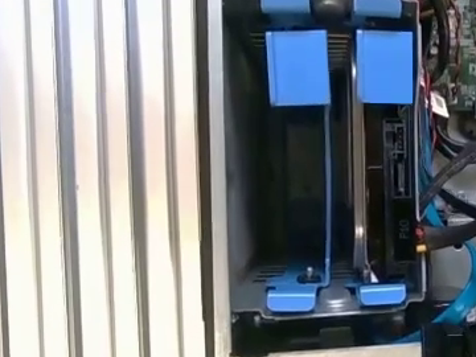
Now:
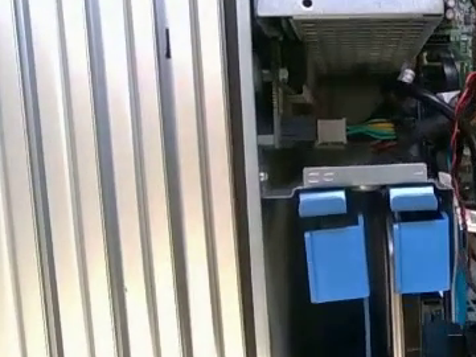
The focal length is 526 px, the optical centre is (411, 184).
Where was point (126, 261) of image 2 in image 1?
[80, 154]
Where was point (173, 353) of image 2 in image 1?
[126, 254]
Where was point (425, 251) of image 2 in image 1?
[388, 62]
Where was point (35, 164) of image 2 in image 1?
out of view
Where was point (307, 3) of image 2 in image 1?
out of view
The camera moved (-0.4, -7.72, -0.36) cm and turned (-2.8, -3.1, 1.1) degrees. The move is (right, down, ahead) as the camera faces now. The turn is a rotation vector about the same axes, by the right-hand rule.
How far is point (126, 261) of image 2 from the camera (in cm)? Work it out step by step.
Match in image 1: (80, 154)
Lens distortion: small
Corrected for the turn = (80, 154) rotated by (2.8, 3.1, -1.1) degrees = (117, 135)
Shift in y = 135 - 261 = -126 px
Pixels from centre = 135 - 184 = -49 px
Depth = (focal length · move down - pixels from centre · move ahead) / shift = (526 · (-7.72) - (-49) · (-0.36)) / (-126) = (-4060.72 - 17.64) / (-126) = -4078.36 / (-126) = 32.4 cm
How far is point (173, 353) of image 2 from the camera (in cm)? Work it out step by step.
Match in image 1: (126, 254)
Lens distortion: small
Corrected for the turn = (126, 254) rotated by (2.8, 3.1, -1.1) degrees = (164, 231)
Shift in y = 231 - 353 = -122 px
Pixels from centre = 231 - 184 = 47 px
Depth = (focal length · move down - pixels from centre · move ahead) / shift = (526 · (-7.72) - 47 · (-0.36)) / (-122) = (-4060.72 - (-16.92)) / (-122) = -4043.8 / (-122) = 33.1 cm
